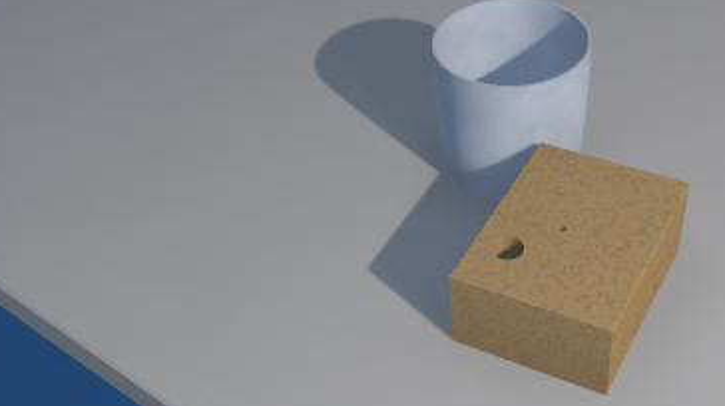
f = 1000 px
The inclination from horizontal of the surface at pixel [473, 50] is 89°.
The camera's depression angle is 42°.
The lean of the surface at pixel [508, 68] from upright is 2°.
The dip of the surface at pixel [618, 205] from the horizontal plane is 0°.
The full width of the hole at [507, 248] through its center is 2 cm.
